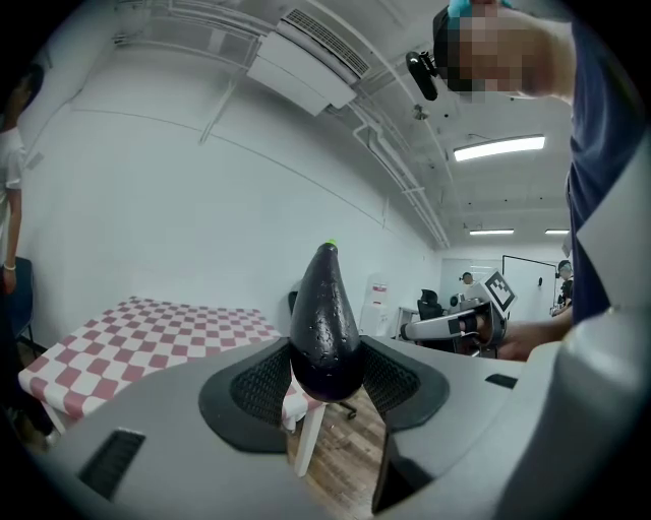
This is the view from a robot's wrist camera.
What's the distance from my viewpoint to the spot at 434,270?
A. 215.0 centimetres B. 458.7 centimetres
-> B
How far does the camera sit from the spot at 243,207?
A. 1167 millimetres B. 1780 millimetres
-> A
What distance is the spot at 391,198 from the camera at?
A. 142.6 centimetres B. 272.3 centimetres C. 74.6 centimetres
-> B
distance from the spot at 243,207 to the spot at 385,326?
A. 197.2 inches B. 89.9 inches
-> B
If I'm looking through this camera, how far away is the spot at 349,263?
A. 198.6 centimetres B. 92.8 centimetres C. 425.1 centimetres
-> A
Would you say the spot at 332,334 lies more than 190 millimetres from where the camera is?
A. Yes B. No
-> B
